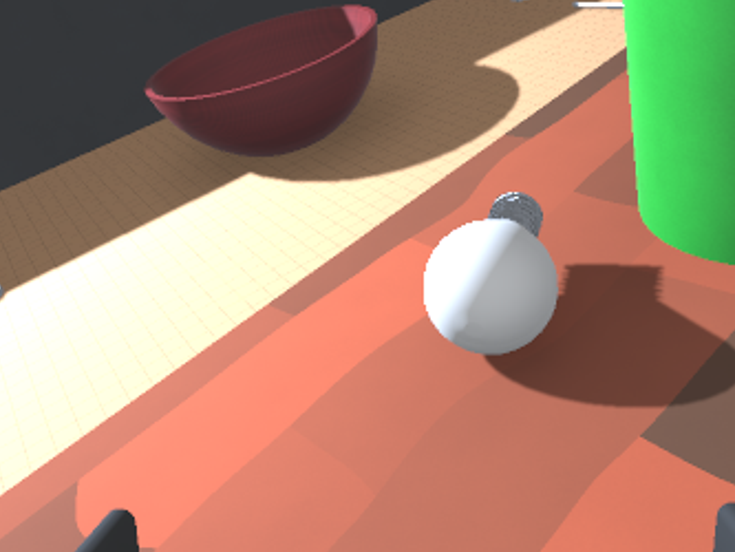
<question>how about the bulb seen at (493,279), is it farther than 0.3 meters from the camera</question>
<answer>no</answer>
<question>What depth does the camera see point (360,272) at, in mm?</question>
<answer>about 261 millimeters</answer>
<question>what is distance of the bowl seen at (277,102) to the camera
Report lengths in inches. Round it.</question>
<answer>about 13 inches</answer>
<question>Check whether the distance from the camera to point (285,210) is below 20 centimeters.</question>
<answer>no</answer>
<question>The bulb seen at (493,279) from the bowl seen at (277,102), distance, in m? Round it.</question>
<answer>about 0.19 meters</answer>
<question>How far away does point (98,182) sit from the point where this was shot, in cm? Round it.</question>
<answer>about 42 centimeters</answer>
